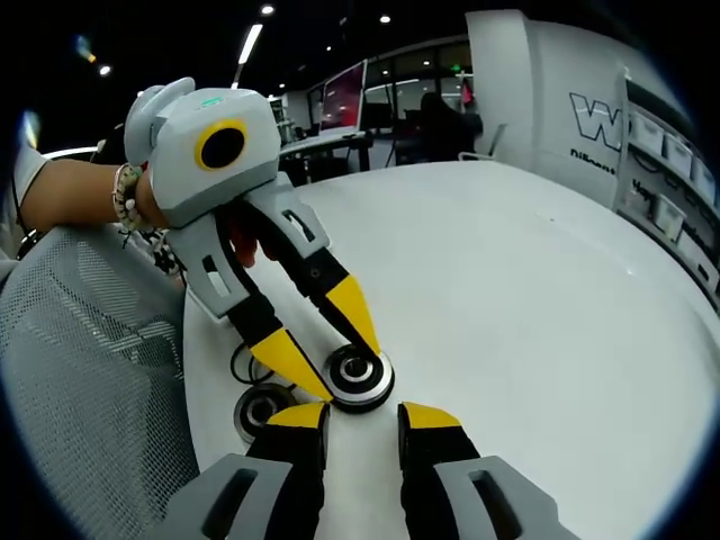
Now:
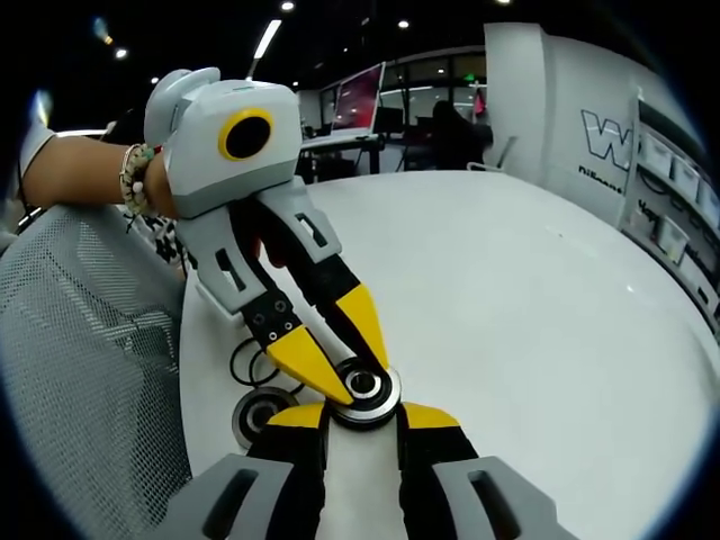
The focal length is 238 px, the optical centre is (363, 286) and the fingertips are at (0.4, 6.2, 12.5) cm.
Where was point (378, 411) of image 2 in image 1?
[370, 393]
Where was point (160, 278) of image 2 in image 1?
[160, 289]
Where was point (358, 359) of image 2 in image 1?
[351, 346]
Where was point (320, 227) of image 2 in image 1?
[307, 222]
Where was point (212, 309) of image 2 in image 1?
[205, 315]
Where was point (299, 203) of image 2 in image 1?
[284, 199]
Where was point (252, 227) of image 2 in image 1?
[240, 229]
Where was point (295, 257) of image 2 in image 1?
[285, 252]
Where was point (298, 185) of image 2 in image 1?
[282, 182]
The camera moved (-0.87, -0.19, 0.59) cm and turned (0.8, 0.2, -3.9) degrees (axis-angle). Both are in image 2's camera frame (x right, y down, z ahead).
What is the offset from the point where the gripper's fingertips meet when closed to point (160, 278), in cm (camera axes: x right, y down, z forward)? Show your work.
In image 1: (160, 289)
Lens distortion: too large to triangulate
Depth by eye ≈ 20.6 cm
Right of the camera ≈ -24.0 cm
Down from the camera ≈ -0.9 cm
Offset = (right, down, depth) − fingertips = (-24.0, -0.9, 20.6) − (0.4, 6.2, 12.5) = (-24.4, -7.1, 8.1) cm
Between the fingers? no
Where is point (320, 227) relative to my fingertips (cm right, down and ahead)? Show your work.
In image 1: (307, 222)
Lens distortion: small
Corrected for the turn = (307, 222) rotated by (-0.8, -0.2, 3.9) degrees = (311, 222)
Parallax in x = 311 − 320 = -9 px, too small to triangulate
Depth by eye ≈ 13.4 cm
Right of the camera = (x − centre x) × depth ÷ focal length = (320 − 363) × 13.4 ÷ 238 = -2.4 cm
Down from the camera = (y − centre y) × depth ÷ focal length = (227 − 286) × 13.4 ÷ 238 = -3.3 cm
Offset = (right, down, depth) − fingertips = (-2.4, -3.3, 13.4) − (0.4, 6.2, 12.5) = (-2.8, -9.5, 0.9) cm
Between the fingers? no
